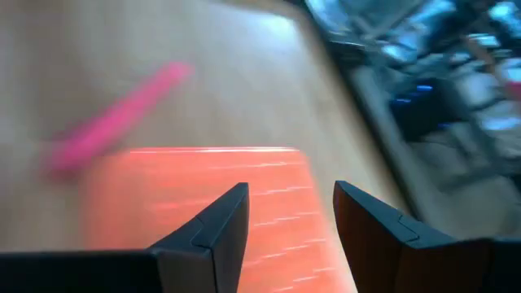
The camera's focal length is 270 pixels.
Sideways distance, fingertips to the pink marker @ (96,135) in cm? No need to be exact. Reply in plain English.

12 centimeters to the left or so.

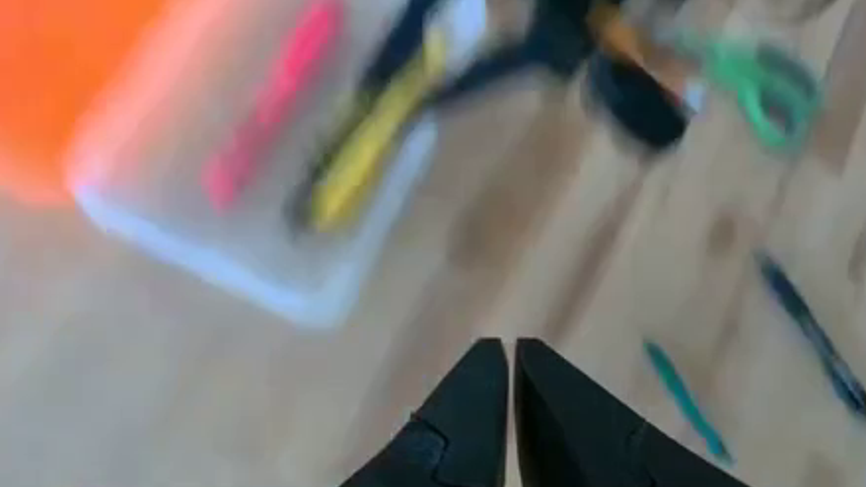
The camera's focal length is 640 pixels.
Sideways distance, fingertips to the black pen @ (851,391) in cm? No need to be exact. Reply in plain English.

26 centimeters to the right or so.

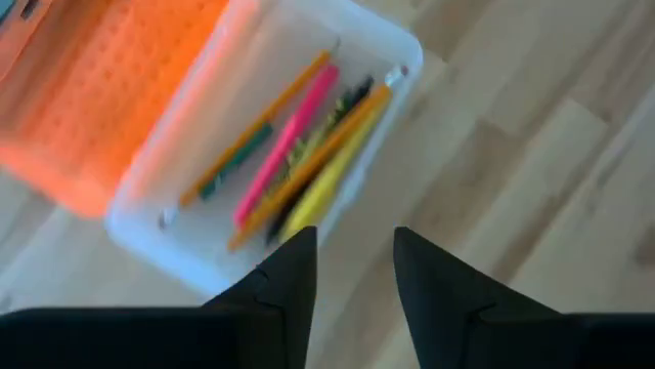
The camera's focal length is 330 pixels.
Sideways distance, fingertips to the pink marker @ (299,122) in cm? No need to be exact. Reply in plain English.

3 centimeters to the left or so.

